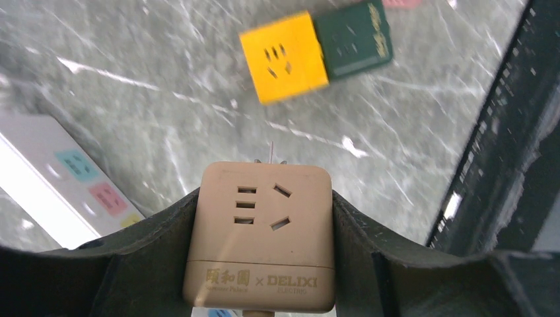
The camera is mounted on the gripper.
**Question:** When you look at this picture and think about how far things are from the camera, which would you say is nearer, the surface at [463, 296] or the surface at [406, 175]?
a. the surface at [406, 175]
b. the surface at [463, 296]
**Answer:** b.

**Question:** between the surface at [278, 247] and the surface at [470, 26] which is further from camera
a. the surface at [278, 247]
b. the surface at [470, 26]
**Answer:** b.

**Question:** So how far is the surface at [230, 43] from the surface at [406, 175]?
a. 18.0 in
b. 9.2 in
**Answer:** b.

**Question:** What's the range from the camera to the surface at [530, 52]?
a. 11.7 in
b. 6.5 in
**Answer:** a.

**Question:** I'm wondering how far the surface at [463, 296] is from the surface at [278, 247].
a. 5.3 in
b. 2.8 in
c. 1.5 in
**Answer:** b.

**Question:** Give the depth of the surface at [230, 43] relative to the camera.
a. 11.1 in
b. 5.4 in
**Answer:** a.

